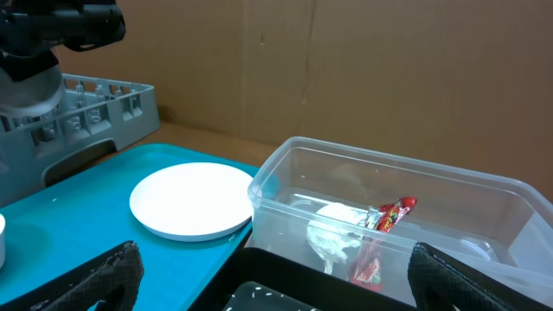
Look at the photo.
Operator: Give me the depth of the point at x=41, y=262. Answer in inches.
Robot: 12.1
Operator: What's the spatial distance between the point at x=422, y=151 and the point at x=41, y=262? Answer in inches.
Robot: 24.5
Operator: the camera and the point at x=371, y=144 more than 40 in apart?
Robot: Nope
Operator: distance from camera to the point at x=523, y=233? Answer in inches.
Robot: 12.8
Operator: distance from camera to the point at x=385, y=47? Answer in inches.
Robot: 20.1
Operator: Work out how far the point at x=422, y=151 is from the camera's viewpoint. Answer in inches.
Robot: 22.0
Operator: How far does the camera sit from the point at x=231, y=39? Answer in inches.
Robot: 23.8
